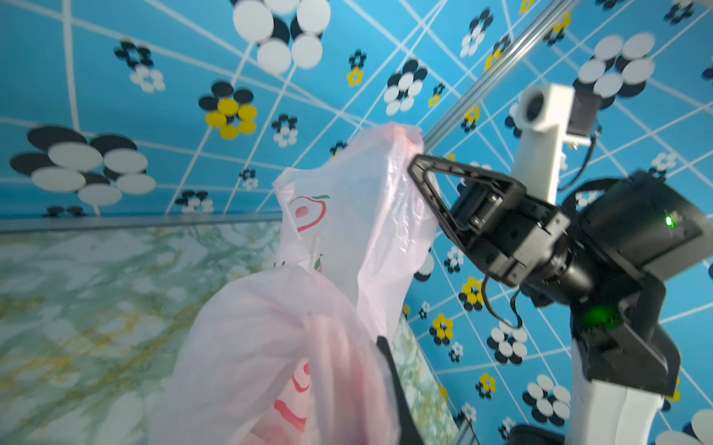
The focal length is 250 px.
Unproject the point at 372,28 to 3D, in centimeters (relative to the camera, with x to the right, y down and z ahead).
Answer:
(0.1, -30.6, 45.8)

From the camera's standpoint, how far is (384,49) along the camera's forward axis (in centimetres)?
50.5

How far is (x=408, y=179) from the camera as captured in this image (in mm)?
203

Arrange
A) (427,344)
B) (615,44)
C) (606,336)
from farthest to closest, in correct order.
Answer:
1. (427,344)
2. (615,44)
3. (606,336)

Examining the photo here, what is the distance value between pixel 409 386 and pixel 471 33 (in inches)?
34.07

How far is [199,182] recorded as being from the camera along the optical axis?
549mm

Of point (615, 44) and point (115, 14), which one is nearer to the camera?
point (115, 14)

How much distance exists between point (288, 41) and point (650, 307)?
52.8 cm

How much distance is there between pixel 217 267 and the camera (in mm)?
554

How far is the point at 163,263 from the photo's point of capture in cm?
49.4

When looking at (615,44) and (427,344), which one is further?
(427,344)

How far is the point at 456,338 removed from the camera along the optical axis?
2.594 ft

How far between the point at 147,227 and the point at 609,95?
103.4cm

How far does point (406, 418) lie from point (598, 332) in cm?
24.7

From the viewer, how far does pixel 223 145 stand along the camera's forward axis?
50.6cm

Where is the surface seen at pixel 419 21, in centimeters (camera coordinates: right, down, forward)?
(9.2, -33.9, 48.9)

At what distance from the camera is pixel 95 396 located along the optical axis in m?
0.357
